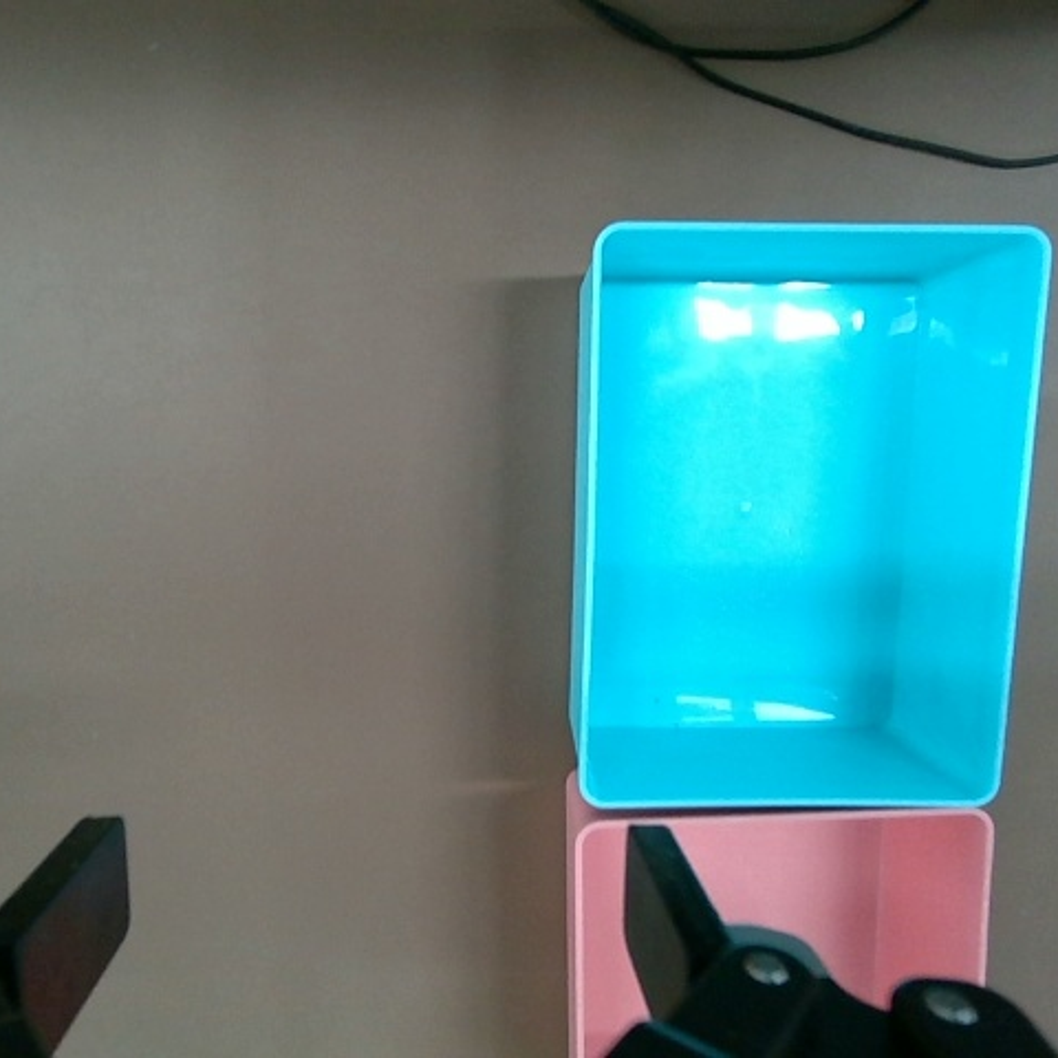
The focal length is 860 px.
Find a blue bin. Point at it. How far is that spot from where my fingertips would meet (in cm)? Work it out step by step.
Where the fingertips would meet: at (383, 843), depth: about 16.4 cm
Blue bin: at (803, 446), depth: about 55.3 cm
Ahead = object depth - fingertip depth = 55.3 - 16.4 = 38.9 cm
Right of the fingertips: about 24.8 cm
Down from the fingertips: about -11.6 cm
Straight-line distance = sqrt(ahead^2 + right^2 + down^2) = sqrt(38.9^2 + 24.8^2 + (-11.6)^2) = 47.6 cm
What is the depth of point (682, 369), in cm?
54.7
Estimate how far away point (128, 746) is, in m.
0.578
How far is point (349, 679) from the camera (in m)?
0.573
